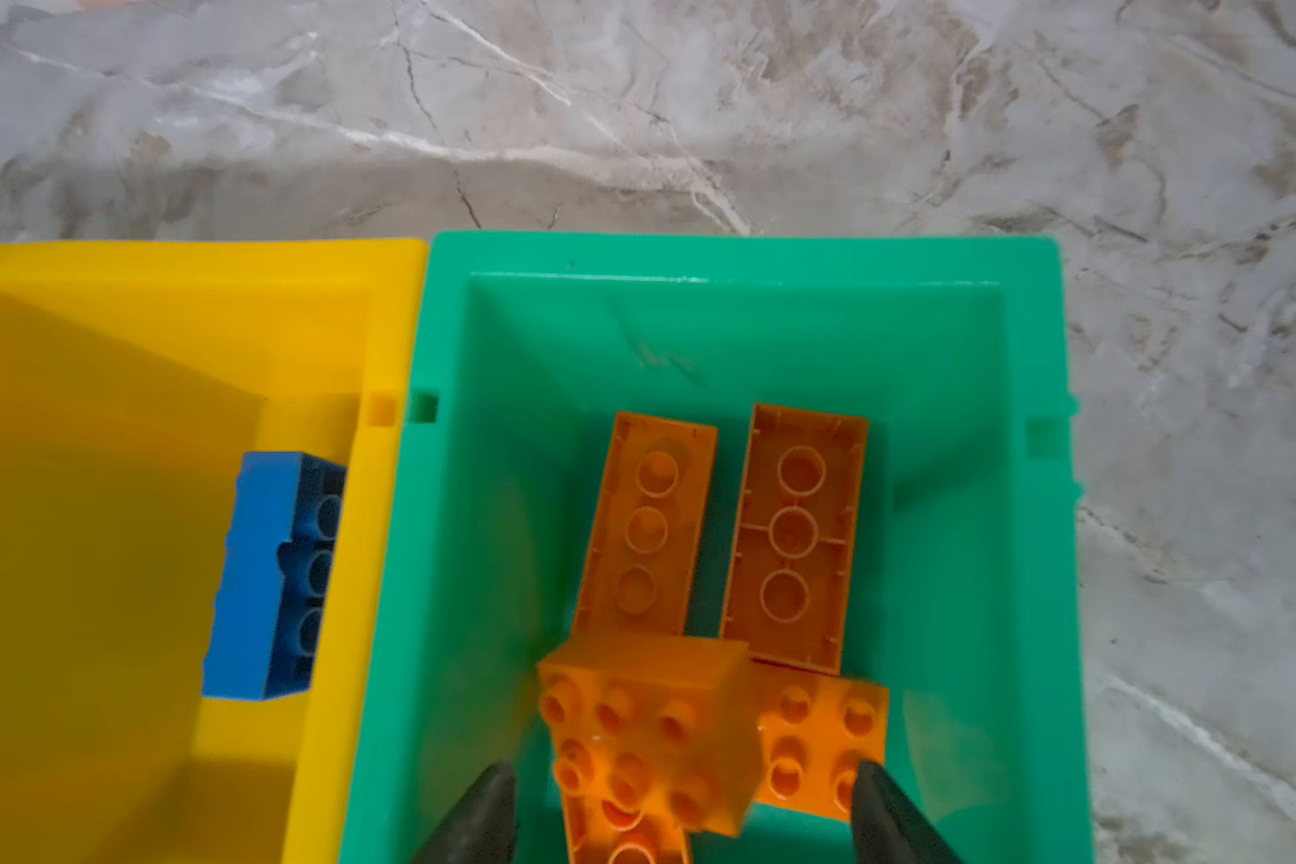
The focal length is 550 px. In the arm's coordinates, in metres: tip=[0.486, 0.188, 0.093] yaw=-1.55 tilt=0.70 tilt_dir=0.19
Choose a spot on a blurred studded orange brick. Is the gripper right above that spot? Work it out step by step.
Blurred studded orange brick: at (646, 725)
Going straight down, the gripper lands at: (696, 775)
Gap right in the image ≈ -0.010 m
Gap up in the image ≈ 0.008 m
Image right, in the arm's axes = (cos(yaw), sin(yaw)) = (cos(-1.55), sin(-1.55)) = (0.021, -1.000)
Image up, in the arm's axes = (-sin(yaw), cos(yaw)) = (1.000, 0.021)
Move = gap right × image right + gap up × image up = -0.010 × (0.021, -1.000) + 0.008 × (1.000, 0.021) = (0.008, 0.010) m
New position = tip + move = (0.486, 0.188) + (0.008, 0.010) = (0.494, 0.198) m
Length of the move = √(0.008² + 0.010²) = 0.013 m
Lined up (within 0.02 m)? 0.013 < 0.02, so yes
